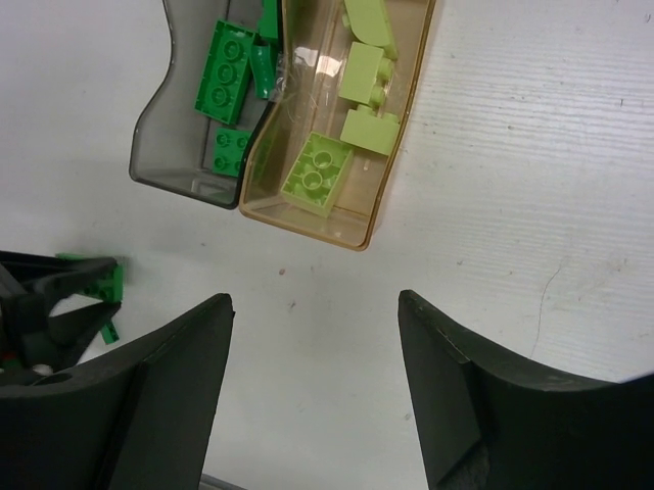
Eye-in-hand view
Q: With the camera turning leftward, would whatever is at the centre of the current view leave the shot earlier or later than the joined smoky grey bin at [171, 158]?
A: earlier
Q: Suppose the tiny dark green lego at [230, 147] and the lime yellow-green lego at [369, 132] swapped spots. In the image, which side of the tiny dark green lego at [230, 147] would the lime yellow-green lego at [369, 132] then be on: left or right?
A: left
Q: Swinging the camera left or right: which one points it more away from the joined smoky grey bin at [171, 158]?
A: right
Q: Which way would you flick the lime yellow-green lego at [369, 132], left or right from the camera's view, to widen its gap to the tiny dark green lego at [230, 147]?
A: right
